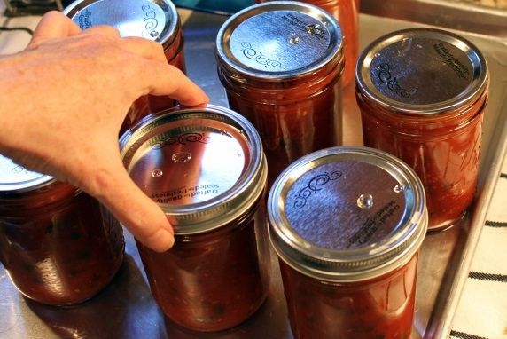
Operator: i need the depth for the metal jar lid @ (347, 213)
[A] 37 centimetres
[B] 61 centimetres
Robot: B
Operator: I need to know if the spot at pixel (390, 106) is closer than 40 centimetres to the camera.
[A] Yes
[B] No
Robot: B
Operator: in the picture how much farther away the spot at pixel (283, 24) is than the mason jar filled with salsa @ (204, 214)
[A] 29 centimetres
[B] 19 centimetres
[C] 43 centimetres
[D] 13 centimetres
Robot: D
